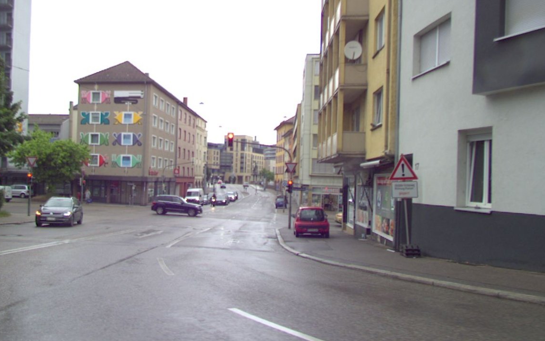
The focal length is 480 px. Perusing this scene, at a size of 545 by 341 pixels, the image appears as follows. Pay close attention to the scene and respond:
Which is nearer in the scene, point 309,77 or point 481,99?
point 481,99

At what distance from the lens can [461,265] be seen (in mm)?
12805

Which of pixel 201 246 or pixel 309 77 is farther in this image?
pixel 309 77

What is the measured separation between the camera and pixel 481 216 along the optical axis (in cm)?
1278

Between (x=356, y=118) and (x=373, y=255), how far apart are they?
11.1 meters

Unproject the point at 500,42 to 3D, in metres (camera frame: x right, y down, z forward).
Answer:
(5.12, -2.83, 11.88)

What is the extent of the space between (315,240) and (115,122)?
148 feet

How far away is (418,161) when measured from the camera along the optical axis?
55.8 ft

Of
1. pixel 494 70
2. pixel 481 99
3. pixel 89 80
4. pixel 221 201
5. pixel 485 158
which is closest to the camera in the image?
pixel 494 70

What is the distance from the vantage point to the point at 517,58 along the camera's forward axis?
1146cm

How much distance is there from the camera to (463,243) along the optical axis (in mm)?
13343

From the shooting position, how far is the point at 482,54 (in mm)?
12273

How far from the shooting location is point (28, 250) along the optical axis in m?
11.8

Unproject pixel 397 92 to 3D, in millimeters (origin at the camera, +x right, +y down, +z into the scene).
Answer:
(4222, -2617, 17372)

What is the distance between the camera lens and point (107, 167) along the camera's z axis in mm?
60596

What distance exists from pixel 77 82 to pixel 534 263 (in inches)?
2365

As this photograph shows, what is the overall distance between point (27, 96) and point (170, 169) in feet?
77.8

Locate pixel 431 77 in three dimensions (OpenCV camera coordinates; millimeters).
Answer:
(4564, -2653, 14974)

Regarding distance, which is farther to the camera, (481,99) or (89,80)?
(89,80)

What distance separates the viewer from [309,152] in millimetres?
61188

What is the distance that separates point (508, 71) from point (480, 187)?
329cm

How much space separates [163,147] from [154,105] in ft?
25.0

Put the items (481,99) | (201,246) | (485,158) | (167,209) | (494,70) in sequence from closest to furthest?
(494,70) → (481,99) → (485,158) → (201,246) → (167,209)
